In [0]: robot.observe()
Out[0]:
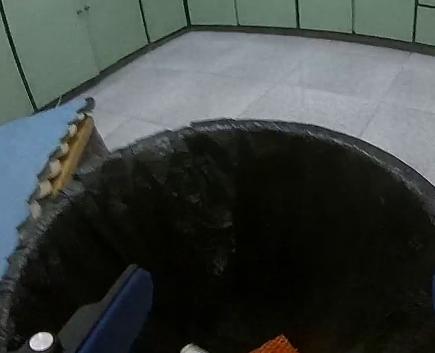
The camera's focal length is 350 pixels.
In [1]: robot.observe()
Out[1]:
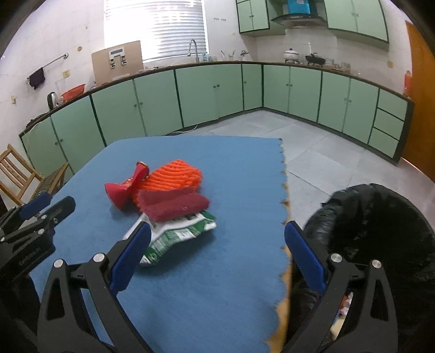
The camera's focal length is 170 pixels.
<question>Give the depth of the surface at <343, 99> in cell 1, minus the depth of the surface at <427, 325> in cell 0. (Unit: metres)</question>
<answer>1.117 meters</answer>
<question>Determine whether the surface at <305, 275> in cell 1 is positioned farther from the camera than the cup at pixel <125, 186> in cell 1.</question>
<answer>Nope</answer>
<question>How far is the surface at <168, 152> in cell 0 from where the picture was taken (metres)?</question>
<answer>Approximately 0.313 meters</answer>
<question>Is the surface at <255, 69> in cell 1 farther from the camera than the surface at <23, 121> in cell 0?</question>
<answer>Yep</answer>
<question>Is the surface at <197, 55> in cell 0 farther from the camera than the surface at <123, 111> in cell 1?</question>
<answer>Yep</answer>
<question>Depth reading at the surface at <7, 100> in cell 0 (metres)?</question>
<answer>Approximately 1.627 meters</answer>
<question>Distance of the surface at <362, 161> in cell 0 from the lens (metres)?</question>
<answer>Approximately 0.254 meters</answer>
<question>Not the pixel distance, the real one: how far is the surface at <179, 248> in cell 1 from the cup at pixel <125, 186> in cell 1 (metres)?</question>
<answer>Approximately 0.124 meters</answer>
